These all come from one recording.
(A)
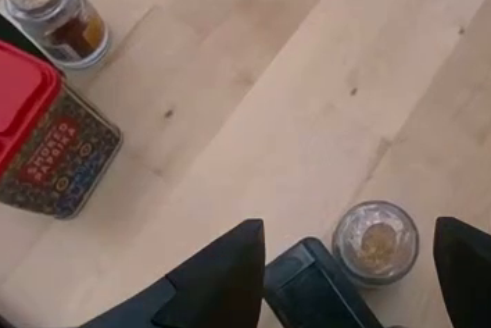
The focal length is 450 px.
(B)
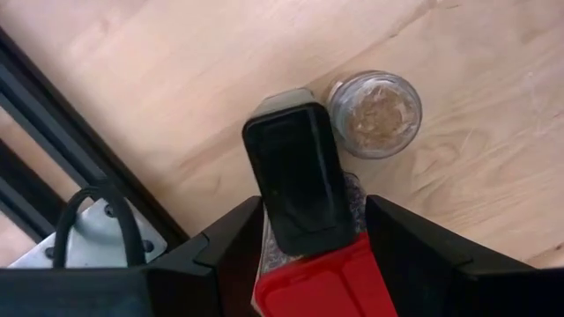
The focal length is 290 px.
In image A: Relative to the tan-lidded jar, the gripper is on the left.
